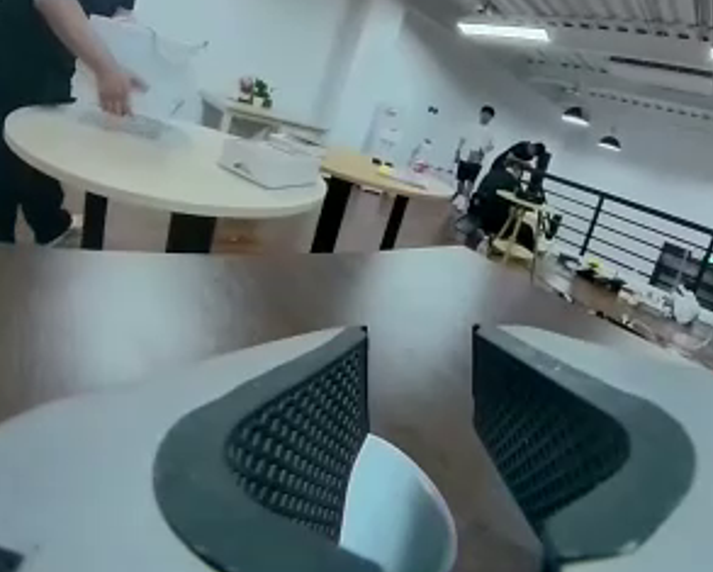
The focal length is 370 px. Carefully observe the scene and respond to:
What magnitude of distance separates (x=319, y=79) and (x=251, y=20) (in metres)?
1.002

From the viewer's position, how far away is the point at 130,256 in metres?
0.469

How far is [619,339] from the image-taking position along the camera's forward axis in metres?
0.640

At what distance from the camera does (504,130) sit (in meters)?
4.771

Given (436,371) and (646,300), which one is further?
(646,300)

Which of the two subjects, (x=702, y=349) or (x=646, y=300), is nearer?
(x=702, y=349)

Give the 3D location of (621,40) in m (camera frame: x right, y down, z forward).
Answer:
(3.022, -2.592, 2.866)

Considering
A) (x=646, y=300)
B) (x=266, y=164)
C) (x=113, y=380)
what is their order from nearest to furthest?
(x=113, y=380)
(x=266, y=164)
(x=646, y=300)

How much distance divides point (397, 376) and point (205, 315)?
0.738 ft

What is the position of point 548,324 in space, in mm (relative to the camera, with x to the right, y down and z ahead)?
(344, 88, 646)

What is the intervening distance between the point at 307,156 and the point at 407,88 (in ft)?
12.248

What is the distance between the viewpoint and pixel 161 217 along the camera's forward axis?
2.263 m

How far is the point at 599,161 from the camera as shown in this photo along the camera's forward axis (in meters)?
4.491

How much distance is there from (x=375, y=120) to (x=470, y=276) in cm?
395.6

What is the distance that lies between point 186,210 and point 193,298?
333 millimetres

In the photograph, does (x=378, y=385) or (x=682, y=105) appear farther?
(x=682, y=105)

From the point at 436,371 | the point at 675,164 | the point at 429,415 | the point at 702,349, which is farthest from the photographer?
the point at 675,164

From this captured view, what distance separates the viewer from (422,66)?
4039mm

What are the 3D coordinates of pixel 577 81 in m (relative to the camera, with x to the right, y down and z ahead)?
(3.078, -2.666, 3.977)

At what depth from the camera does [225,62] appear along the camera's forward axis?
3026mm

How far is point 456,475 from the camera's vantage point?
32.8cm

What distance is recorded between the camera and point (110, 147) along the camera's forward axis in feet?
2.673

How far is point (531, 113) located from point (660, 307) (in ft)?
11.437
